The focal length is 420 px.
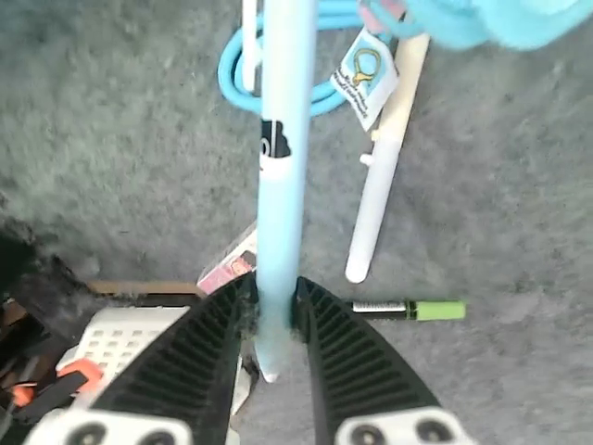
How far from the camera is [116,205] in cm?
21.4

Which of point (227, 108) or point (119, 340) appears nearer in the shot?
point (227, 108)

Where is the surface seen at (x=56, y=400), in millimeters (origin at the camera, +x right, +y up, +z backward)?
(-139, -100, -234)

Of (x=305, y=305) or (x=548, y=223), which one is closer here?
(x=305, y=305)

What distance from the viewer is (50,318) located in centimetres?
23.7

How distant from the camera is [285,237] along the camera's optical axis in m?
0.116

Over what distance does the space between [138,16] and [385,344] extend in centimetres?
16.5

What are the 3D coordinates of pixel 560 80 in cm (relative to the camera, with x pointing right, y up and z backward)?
(11.4, 6.4, -18.7)

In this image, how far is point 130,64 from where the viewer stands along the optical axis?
18.5 cm

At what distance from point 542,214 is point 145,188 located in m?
0.202

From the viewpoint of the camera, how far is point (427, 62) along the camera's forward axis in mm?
184

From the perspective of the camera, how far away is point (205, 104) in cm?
19.2

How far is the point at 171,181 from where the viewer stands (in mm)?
208

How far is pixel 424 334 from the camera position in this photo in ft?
0.814

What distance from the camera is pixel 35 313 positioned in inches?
9.24

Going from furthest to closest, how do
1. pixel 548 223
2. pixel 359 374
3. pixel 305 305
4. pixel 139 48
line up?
pixel 548 223 → pixel 139 48 → pixel 305 305 → pixel 359 374

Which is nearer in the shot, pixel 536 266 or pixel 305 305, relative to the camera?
pixel 305 305

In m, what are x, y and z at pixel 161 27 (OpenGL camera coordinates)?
(-0.061, 0.083, -0.179)

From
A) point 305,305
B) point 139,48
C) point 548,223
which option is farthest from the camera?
point 548,223

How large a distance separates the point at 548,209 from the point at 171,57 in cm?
19.6

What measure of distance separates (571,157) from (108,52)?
21.9 centimetres

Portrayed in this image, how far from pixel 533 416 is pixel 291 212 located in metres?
0.263

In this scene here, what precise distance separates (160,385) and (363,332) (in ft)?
0.160
